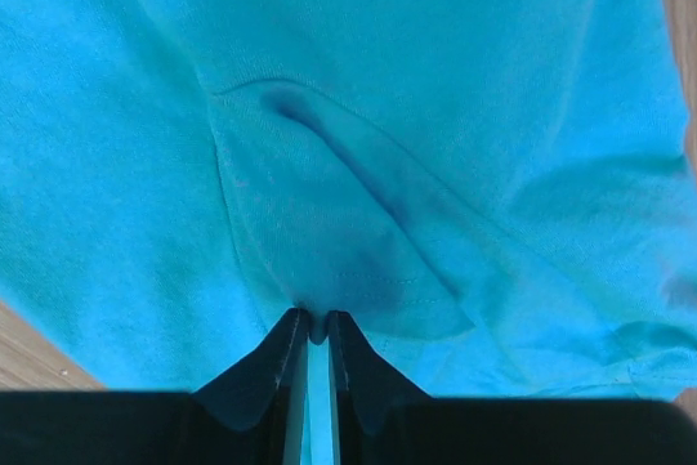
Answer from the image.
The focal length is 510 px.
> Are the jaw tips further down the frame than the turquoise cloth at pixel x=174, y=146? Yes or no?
Yes.
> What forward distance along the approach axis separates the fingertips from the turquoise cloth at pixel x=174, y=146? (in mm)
Approx. 22 mm.
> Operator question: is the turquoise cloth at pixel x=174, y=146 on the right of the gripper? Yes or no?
No.
